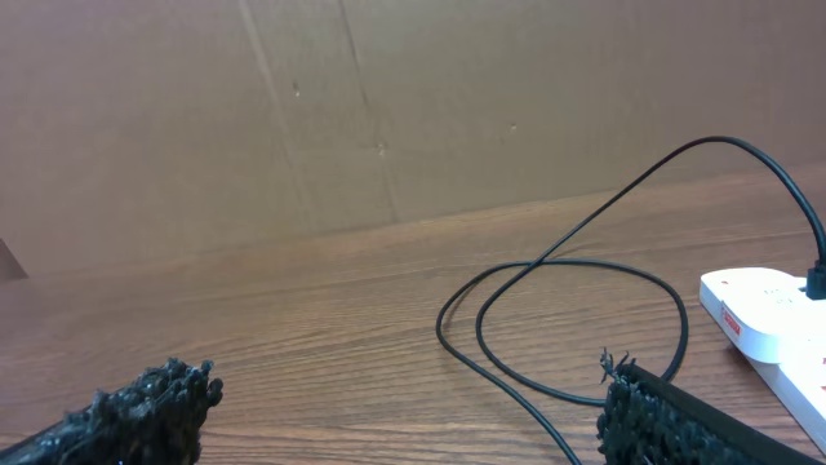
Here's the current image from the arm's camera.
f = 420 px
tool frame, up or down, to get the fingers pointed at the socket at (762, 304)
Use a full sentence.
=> In the end effector's frame, the vertical direction toward the socket at (762, 304) is down.
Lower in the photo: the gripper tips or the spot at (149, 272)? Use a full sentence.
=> In the photo, the gripper tips appear lower than the spot at (149, 272).
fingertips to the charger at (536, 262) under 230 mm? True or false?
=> False.
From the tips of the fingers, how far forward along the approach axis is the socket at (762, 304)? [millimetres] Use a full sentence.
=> Moving straight along its axis, the tool tip reaches the level of the socket at (762, 304) after 152 mm.
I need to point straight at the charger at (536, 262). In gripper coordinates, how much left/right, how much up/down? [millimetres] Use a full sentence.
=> Aligning the claw with the charger at (536, 262) in the tool frame takes 137 mm right and 153 mm down.
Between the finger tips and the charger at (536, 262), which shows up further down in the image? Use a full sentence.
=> The finger tips are further down in the image.
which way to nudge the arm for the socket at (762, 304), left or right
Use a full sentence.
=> To line up with the socket at (762, 304), the gripper must shift right.
